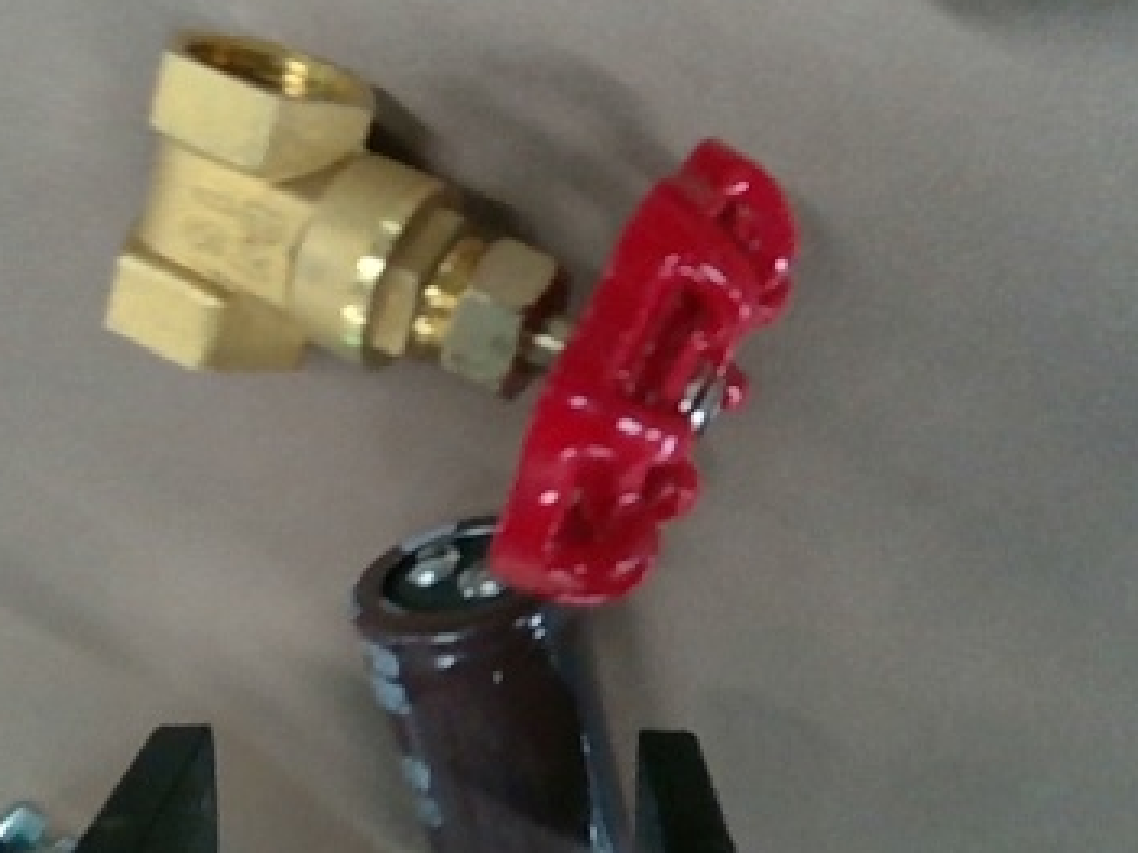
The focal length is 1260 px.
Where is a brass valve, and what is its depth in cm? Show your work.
Position in the image: (277, 241)
Opposite edges: (154, 188), (565, 279)
Size in pixels = sqrt((565 - 154)^2 + (279 - 188)^2) = 421 px
Physical size: about 4.7 cm
Depth = focal length * physical size / size in pixels = 1260 * 4.7 / 421 = 14.1 cm
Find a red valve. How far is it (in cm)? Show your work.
Position in the image: (701, 264)
Opposite edges: (546, 598), (751, 160)
Size in pixels = sqrt((751 - 546)^2 + (598 - 160)^2) = 484 px
Physical size: about 4.8 cm
Depth = focal length * physical size / size in pixels = 1260 * 4.8 / 484 = 12.5 cm
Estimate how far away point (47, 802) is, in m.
0.20
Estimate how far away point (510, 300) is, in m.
0.13
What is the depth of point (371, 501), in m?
0.17
